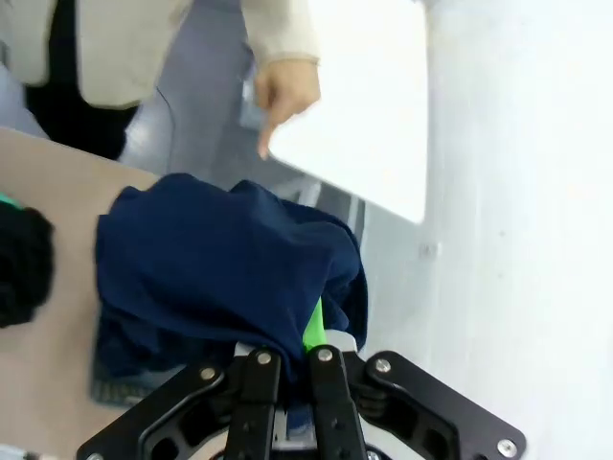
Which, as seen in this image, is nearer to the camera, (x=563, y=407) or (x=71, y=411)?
(x=71, y=411)

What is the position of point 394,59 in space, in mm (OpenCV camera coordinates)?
(322, -660, 1156)

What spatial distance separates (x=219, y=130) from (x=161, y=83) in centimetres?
39.7

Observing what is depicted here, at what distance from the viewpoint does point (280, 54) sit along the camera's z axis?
0.459m

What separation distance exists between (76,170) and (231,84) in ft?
4.683

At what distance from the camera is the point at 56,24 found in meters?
0.420

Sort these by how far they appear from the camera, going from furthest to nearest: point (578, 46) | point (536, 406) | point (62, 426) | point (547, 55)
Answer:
point (547, 55) > point (578, 46) > point (536, 406) > point (62, 426)

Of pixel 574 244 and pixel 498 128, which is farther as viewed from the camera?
pixel 498 128

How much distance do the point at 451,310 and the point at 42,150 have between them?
151.6cm

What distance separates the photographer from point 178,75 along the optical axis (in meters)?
1.603

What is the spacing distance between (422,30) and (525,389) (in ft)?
5.060

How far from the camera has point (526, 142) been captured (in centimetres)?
129.1

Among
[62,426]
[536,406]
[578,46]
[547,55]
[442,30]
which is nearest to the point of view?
[62,426]

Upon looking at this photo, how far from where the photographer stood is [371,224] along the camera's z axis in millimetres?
2028

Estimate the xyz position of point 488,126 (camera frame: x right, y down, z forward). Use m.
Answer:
(0.876, -0.542, 1.489)

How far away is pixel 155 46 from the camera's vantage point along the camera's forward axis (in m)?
0.597

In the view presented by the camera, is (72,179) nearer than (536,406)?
Yes

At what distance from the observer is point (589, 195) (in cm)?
100.0

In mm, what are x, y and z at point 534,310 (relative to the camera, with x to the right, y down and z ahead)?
(843, 262, 1092)

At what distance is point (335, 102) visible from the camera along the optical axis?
0.954m

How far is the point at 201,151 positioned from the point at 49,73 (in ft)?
3.653

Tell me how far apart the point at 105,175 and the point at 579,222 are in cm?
145.2

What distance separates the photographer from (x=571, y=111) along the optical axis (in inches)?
43.75
